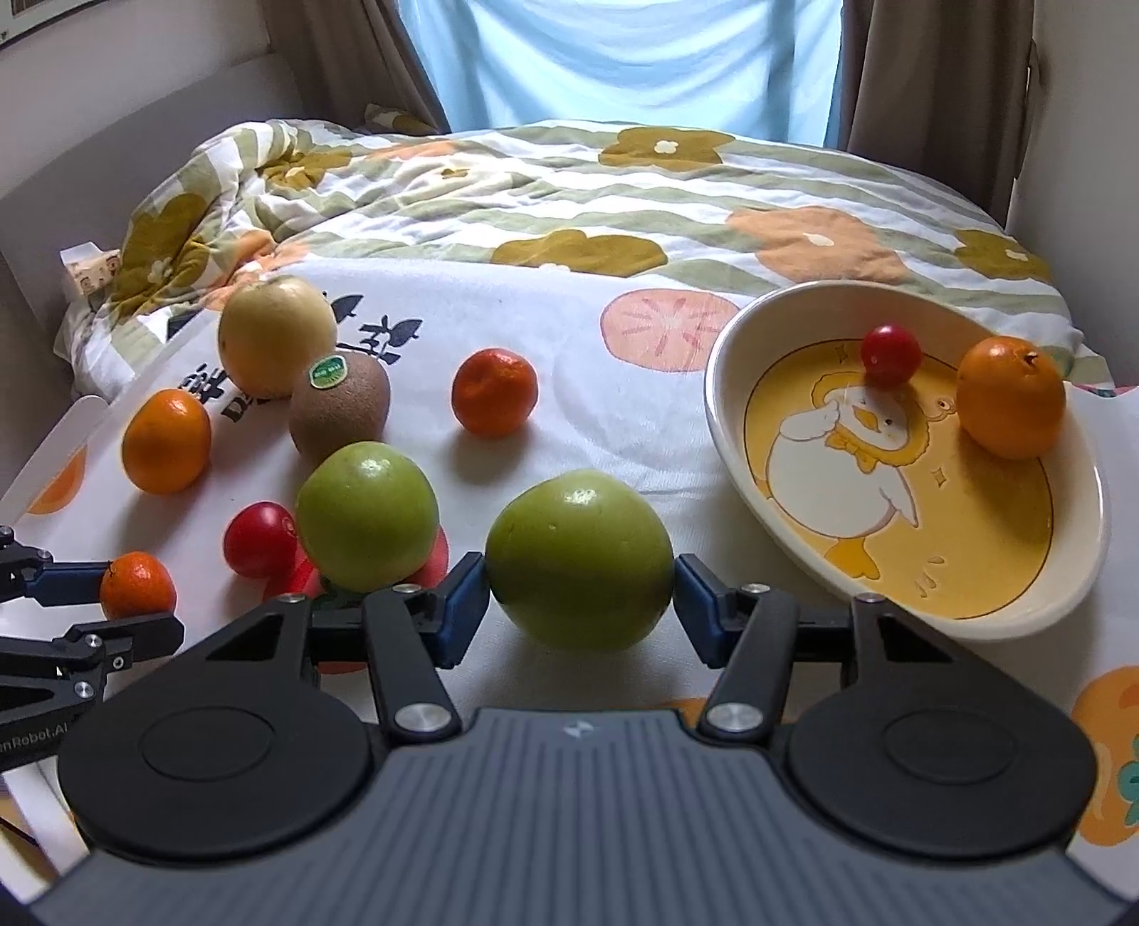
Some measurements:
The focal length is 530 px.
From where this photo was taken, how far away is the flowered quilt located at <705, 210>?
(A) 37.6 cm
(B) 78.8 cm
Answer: B
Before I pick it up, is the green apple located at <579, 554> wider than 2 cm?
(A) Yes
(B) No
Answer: A
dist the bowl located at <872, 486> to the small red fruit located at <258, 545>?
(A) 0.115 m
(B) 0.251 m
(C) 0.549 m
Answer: B
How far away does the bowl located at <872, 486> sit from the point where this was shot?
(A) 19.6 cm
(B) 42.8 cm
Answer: A
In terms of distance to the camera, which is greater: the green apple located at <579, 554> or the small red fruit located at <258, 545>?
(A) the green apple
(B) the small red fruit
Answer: B
